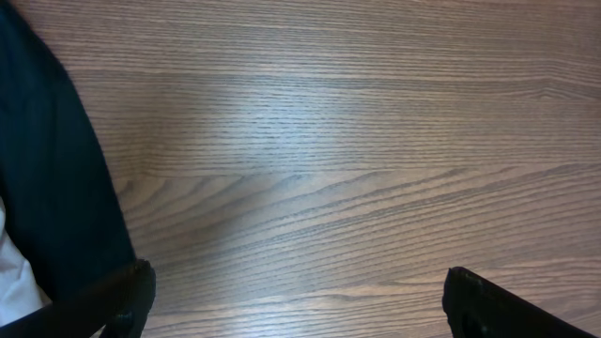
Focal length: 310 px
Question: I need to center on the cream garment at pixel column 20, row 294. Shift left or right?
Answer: left

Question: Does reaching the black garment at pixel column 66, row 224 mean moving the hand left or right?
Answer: left

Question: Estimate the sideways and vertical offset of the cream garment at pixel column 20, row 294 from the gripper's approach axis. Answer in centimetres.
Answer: 19.9 left and 10.1 down

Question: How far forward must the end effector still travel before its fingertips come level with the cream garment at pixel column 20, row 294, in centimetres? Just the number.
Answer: 8.3

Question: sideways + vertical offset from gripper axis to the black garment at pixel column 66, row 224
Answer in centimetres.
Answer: 18.4 left and 7.1 down

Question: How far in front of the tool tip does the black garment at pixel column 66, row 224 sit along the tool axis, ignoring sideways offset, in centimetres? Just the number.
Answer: 12.3

